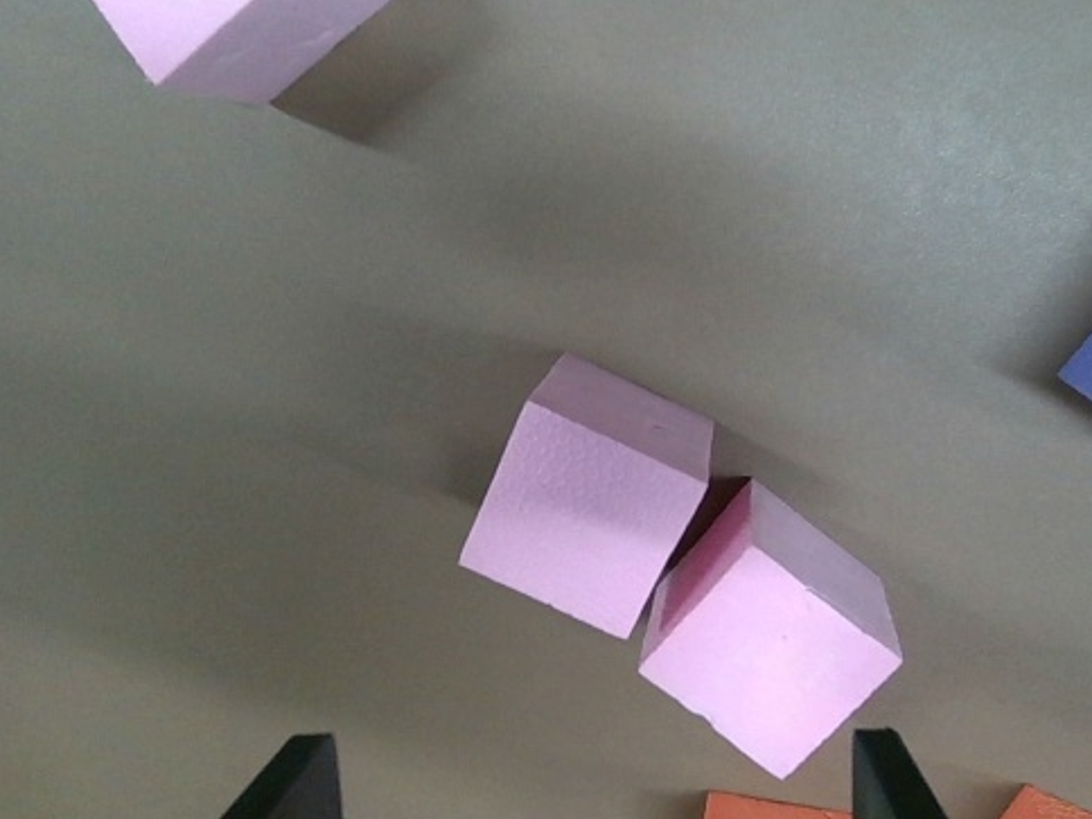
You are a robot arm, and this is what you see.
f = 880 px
Where should a highlight box go to cover the pink foam cube at pixel (772,637), right or left?
right
Could the gripper sweep through the whole right half of the photo and hit the pink foam cube at pixel (772,637)?
yes
